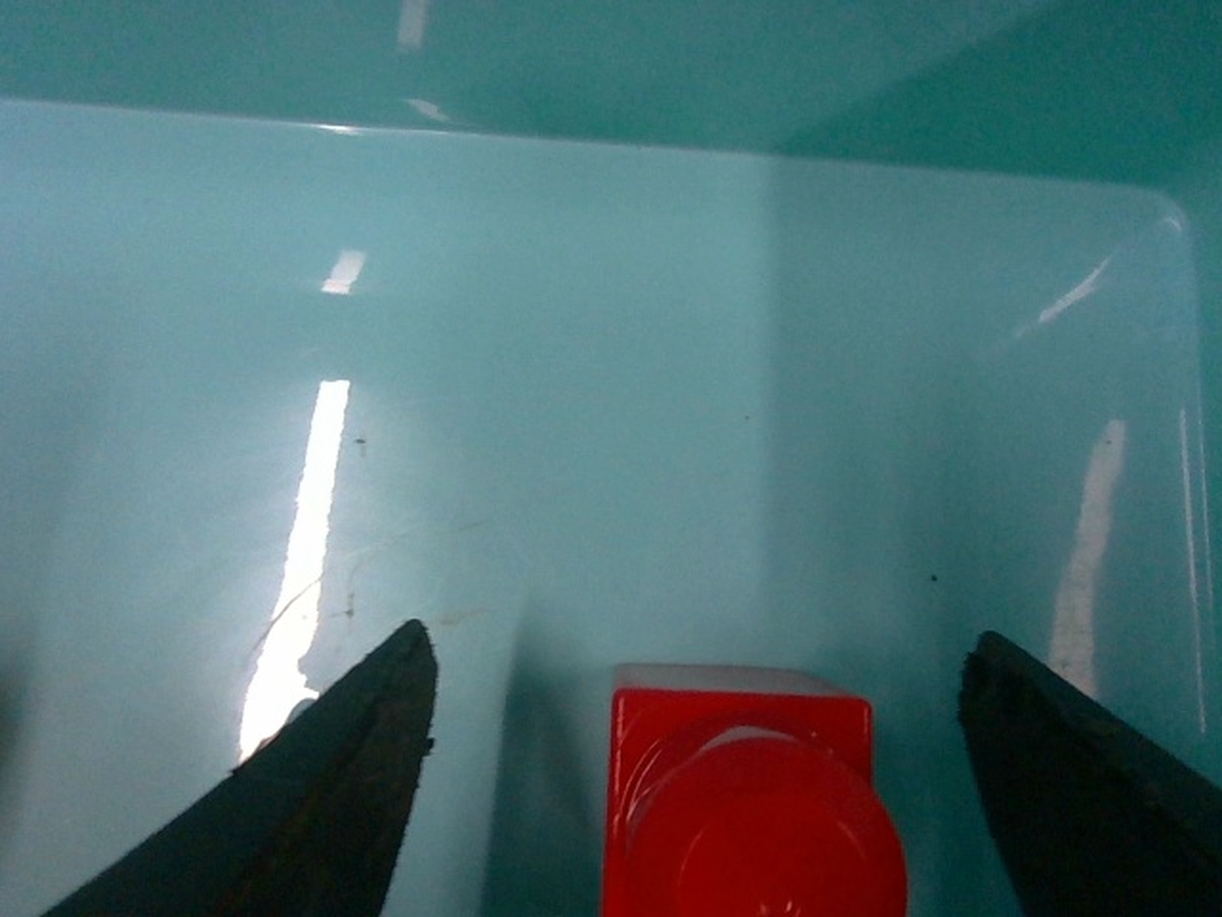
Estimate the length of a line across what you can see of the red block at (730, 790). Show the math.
True span ≈ 3.0 cm
Opposite edges: (610, 790), (873, 790)
Span in the image = 873 - 610 = 263 px
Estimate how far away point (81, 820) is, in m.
0.120
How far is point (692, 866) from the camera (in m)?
0.071
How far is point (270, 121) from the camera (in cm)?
13.8
